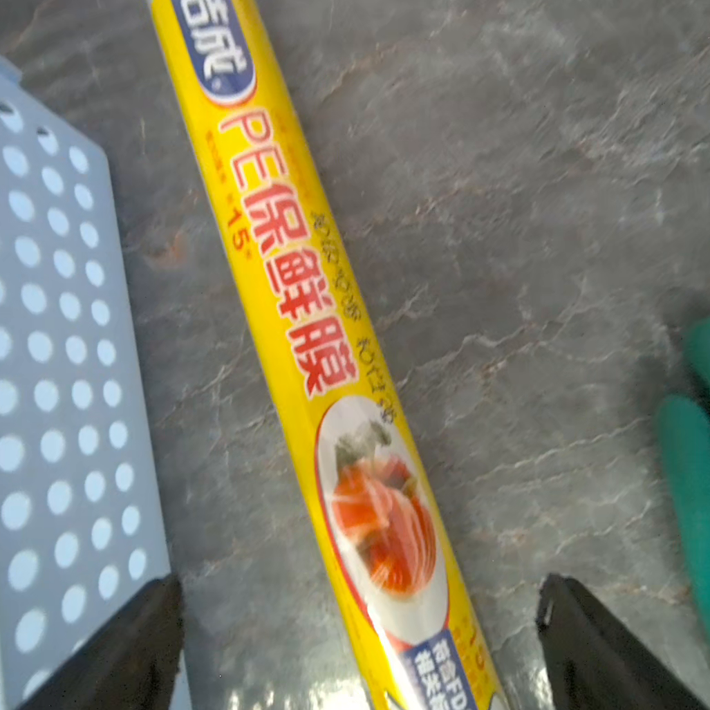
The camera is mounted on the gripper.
What planar nudge makes the fingers point straight at the yellow plastic wrap roll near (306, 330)? Answer: Left by 1.6 cm, up by 2.8 cm
Work out how far left or right the basket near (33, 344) is from the claw. Answer: Left by 10.0 cm
